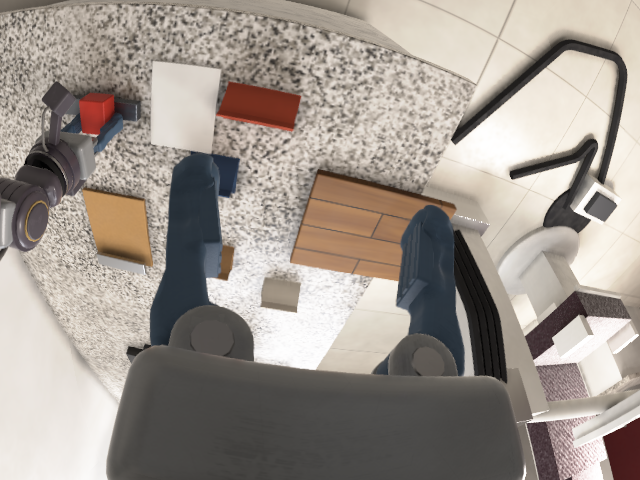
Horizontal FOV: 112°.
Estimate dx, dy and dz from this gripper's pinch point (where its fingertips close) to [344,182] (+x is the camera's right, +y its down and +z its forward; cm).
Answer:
(3.4, -6.2, 31.3)

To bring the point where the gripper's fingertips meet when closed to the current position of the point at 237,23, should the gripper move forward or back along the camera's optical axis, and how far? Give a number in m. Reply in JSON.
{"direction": "forward", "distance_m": 0.178}

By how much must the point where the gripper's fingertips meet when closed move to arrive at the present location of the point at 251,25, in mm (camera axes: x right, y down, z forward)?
(-74, -222, 181)

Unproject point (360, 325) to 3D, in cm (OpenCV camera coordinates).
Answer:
(29.8, 62.8, 234.4)

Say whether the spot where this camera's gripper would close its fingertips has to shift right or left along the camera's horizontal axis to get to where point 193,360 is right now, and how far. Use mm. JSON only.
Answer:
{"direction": "left", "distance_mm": 18}

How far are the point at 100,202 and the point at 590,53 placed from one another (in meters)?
1.785

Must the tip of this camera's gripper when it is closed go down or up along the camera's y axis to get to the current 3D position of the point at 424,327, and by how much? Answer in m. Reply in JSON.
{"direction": "down", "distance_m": 0.039}

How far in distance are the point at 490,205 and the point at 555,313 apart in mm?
685

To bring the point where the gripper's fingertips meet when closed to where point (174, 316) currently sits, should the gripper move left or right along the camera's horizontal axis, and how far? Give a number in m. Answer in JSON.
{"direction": "left", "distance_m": 0.031}

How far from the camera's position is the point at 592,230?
1710 millimetres

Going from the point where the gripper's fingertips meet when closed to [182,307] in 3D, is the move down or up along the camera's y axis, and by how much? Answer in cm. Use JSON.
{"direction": "down", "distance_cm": 3.0}

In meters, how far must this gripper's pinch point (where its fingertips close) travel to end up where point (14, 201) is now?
0.270

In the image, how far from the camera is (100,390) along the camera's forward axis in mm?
1074

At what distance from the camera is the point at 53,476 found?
24.03 inches

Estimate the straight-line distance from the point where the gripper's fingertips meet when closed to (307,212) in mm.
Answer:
349

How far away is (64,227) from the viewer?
49.8 centimetres

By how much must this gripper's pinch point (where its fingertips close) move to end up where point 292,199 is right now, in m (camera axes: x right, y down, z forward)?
(-0.039, -0.044, 0.350)

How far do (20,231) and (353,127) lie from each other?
38.3cm

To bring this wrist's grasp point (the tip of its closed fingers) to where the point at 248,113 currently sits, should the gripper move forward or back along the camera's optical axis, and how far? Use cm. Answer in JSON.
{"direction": "forward", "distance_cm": 22.2}

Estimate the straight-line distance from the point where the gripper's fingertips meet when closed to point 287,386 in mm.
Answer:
85
